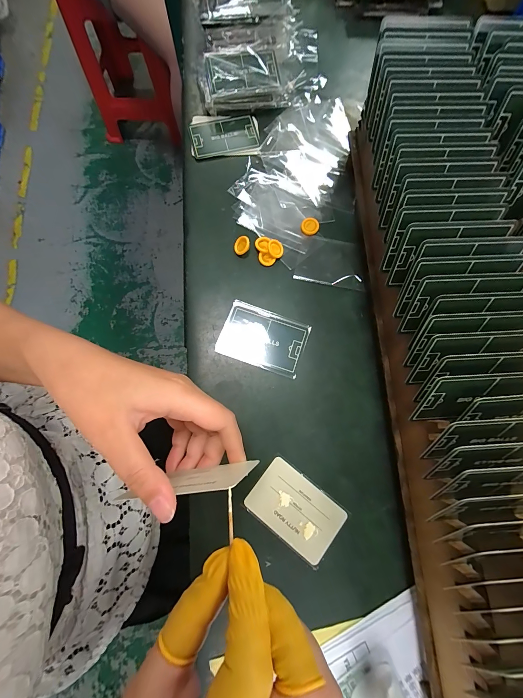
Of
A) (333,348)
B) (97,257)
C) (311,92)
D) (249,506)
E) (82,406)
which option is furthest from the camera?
(97,257)

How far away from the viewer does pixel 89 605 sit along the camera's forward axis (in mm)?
283

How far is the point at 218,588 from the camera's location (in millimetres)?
132

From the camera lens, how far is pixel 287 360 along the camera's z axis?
284 millimetres

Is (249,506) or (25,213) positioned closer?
(249,506)

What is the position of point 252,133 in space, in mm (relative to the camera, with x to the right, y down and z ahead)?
(-12, -280, 353)

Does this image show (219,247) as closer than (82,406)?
No

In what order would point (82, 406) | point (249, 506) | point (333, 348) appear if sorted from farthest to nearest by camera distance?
point (333, 348)
point (249, 506)
point (82, 406)

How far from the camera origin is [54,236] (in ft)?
3.773

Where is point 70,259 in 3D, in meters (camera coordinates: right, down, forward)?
(-0.792, -0.372, 1.125)

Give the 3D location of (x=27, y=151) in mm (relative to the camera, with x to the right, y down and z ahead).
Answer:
(-1042, -877, 1210)

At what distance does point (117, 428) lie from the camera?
0.164 meters

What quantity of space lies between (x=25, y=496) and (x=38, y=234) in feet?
4.478

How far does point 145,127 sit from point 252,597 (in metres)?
1.674

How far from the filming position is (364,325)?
295mm

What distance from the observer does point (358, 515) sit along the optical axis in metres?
0.255

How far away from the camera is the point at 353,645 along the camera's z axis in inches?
9.07

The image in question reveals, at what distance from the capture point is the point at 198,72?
35.5 cm

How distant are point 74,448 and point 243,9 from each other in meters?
0.560

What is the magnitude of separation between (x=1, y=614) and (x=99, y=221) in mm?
1346

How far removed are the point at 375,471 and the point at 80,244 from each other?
135.4cm

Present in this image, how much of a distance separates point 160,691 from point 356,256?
36.0cm

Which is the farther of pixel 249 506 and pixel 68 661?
pixel 68 661
